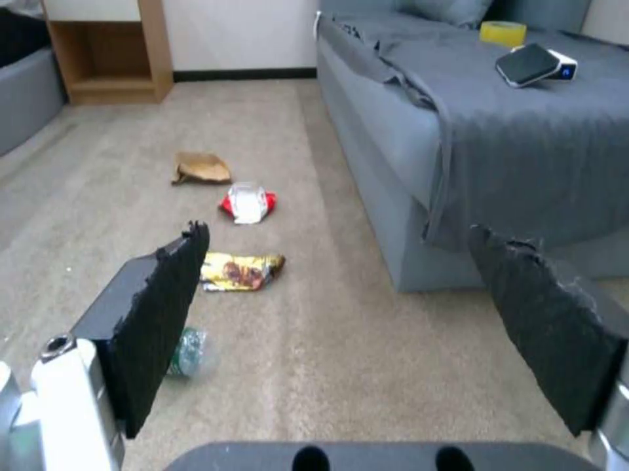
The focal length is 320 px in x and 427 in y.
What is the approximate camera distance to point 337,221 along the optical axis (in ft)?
2.865

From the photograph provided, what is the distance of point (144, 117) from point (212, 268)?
3.209ft

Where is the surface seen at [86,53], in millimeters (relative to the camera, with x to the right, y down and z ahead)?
(-1153, -691, 1597)

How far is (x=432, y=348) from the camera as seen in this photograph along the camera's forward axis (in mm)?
593

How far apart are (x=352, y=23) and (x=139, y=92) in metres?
1.061

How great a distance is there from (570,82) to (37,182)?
55.82 inches

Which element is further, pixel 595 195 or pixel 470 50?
pixel 470 50

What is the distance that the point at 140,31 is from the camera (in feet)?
5.366

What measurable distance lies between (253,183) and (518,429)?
81.0 cm

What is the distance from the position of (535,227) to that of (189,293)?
62.4cm

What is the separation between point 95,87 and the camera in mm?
1486

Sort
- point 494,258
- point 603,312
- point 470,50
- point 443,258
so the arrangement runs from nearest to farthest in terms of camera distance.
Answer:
point 603,312
point 494,258
point 443,258
point 470,50

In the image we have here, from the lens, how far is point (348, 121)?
0.996 metres

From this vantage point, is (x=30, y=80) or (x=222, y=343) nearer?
(x=222, y=343)

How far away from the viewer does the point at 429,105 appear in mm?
528

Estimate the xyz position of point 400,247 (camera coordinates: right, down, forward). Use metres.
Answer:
(0.171, 0.017, 0.647)

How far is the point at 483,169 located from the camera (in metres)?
0.497

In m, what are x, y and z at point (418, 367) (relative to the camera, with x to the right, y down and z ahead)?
(0.182, 0.176, 0.565)

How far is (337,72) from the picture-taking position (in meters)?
1.080

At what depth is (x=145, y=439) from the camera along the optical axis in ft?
1.540

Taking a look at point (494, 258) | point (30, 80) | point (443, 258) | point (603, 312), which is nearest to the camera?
point (603, 312)

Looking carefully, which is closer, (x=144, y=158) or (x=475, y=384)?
(x=475, y=384)

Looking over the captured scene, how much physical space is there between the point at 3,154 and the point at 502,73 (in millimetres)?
1534
